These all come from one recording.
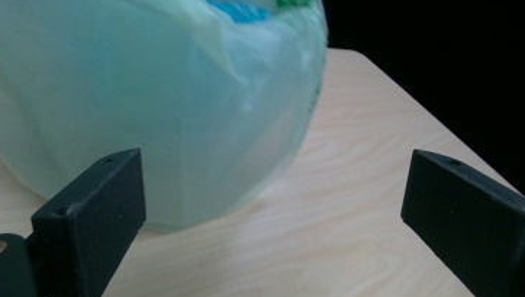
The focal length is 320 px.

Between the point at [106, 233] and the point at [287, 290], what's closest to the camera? the point at [106, 233]
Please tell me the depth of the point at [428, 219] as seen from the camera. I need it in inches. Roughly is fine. 4 in
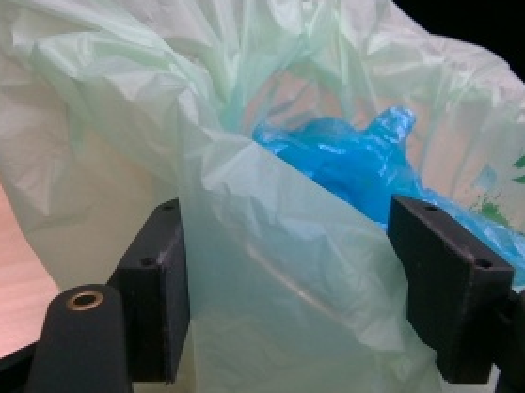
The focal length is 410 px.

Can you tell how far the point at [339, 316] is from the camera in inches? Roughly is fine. 3 in
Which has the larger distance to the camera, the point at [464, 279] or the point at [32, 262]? the point at [32, 262]
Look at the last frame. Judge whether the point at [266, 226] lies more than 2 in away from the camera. yes
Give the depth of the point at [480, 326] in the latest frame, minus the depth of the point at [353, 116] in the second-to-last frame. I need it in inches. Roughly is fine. -15 in
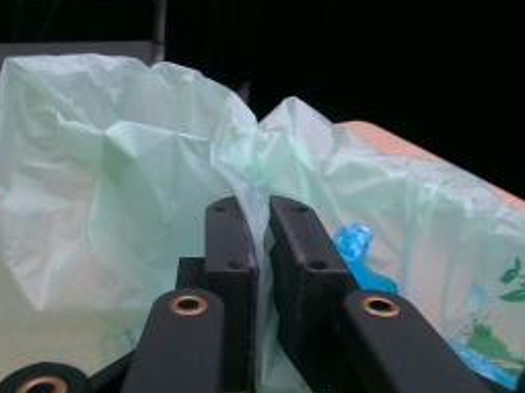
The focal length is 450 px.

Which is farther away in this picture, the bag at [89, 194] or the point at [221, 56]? the point at [221, 56]
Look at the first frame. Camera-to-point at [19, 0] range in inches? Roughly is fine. 5 in
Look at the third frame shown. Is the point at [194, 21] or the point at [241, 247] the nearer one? the point at [241, 247]
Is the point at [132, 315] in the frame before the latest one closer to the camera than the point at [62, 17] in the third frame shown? yes
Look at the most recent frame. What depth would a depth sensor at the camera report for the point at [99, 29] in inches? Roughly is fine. 88 in
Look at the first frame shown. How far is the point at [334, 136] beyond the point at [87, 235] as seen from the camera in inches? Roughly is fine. 13 in
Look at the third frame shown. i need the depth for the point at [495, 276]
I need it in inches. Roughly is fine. 8 in
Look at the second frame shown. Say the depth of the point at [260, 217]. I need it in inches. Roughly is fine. 3 in
